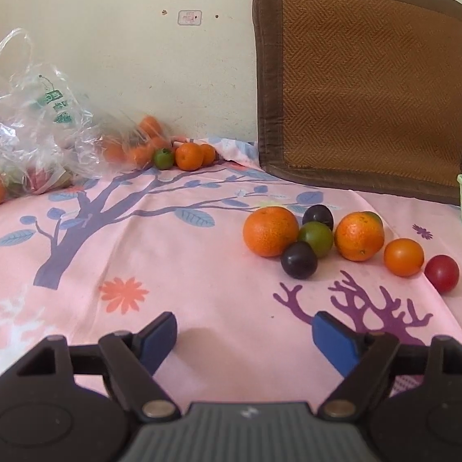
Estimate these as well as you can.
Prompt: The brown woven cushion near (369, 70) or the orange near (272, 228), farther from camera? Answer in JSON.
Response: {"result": "brown woven cushion"}

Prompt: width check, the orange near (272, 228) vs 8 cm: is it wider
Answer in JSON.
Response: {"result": false}

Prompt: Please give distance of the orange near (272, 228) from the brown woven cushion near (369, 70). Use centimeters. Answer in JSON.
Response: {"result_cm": 33.4}

